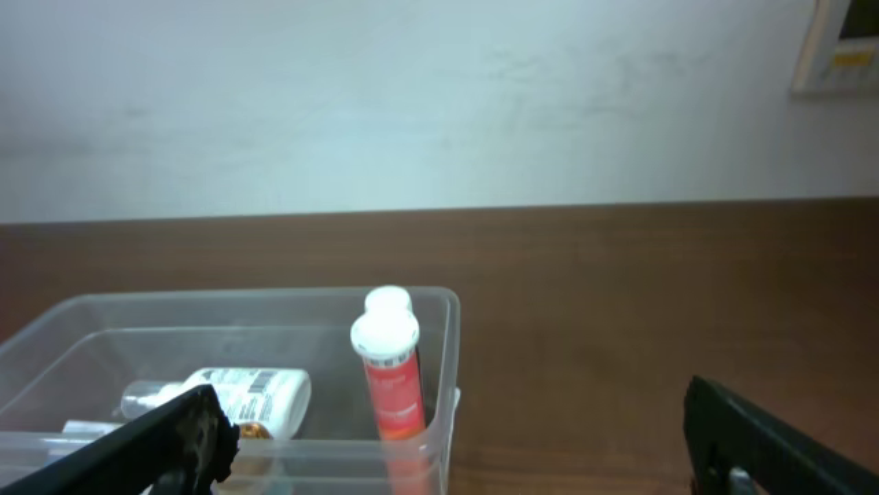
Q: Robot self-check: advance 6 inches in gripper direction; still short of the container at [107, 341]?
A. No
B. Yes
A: B
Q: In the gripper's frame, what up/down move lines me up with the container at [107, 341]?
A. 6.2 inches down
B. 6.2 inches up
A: A
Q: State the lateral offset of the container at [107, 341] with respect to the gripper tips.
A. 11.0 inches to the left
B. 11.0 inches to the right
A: A
